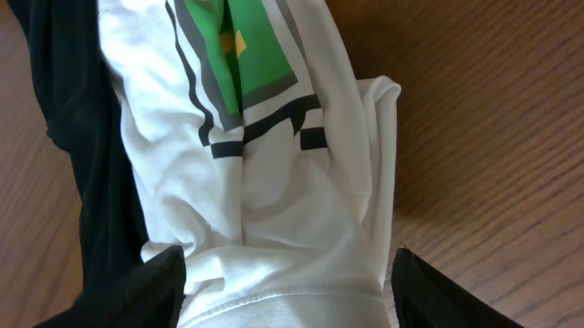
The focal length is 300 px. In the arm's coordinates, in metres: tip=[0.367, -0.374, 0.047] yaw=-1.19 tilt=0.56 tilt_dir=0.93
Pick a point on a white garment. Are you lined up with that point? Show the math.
White garment: at (275, 214)
Going straight down, the gripper lands at: (301, 259)
Error right in the image ≈ -0.013 m
Error up in the image ≈ 0.015 m
Image right, in the arm's axes = (cos(yaw), sin(yaw)) = (cos(-1.19), sin(-1.19)) = (0.372, -0.928)
Image up, in the arm's axes = (-sin(yaw), cos(yaw)) = (0.928, 0.372)
Move = error right × image right + error up × image up = -0.013 × (0.372, -0.928) + 0.015 × (0.928, 0.372) = (0.009, 0.018) m
New position = tip + move = (0.367, -0.374) + (0.009, 0.018) = (0.376, -0.356) m
Distance to move = √(0.009² + 0.018²) = 0.02012 m
Lined up (within 0.02 m)? 0.02012 ≥ 0.02, so no
